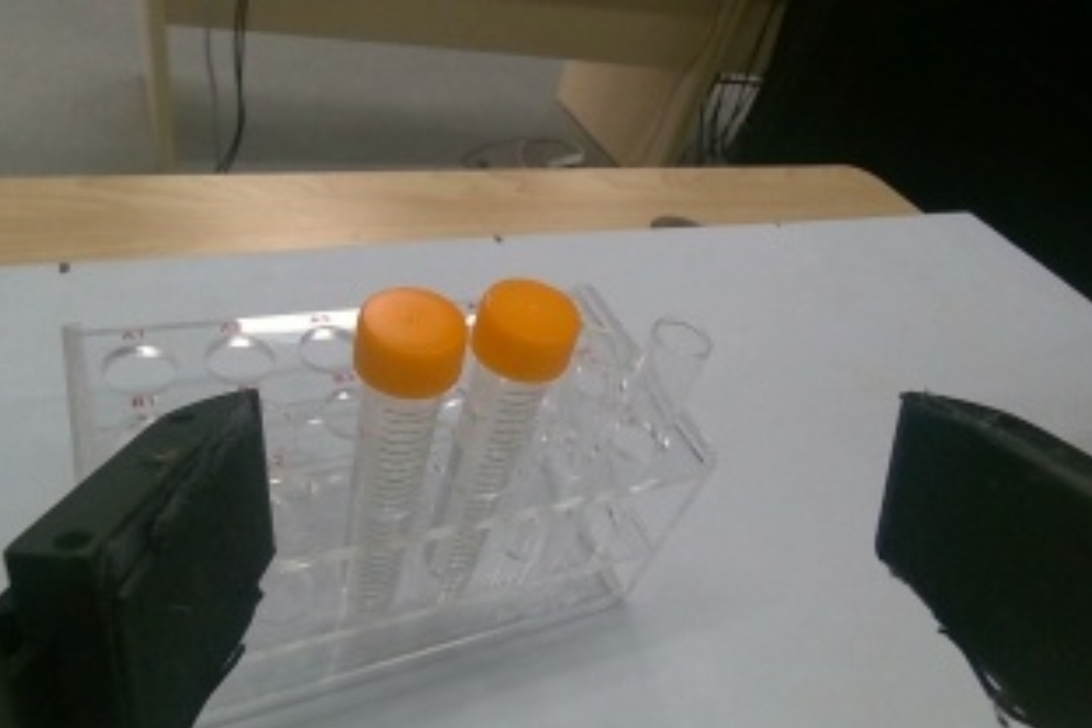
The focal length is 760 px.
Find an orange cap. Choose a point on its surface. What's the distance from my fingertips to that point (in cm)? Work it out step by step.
Where the fingertips would meet: at (560, 470), depth ≈ 11.4 cm
Orange cap: at (411, 323), depth ≈ 14.1 cm
Ahead = object depth - fingertip depth = 14.1 - 11.4 = 2.7 cm
Right of the fingertips ≈ -2.5 cm
Down from the fingertips ≈ -2.5 cm
Total distance = sqrt(ahead^2 + right^2 + down^2) = sqrt(2.7^2 + (-2.5)^2 + (-2.5)^2) = 4.4 cm
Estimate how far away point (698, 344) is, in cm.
18.3
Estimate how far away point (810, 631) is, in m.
0.265
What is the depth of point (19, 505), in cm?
23.1
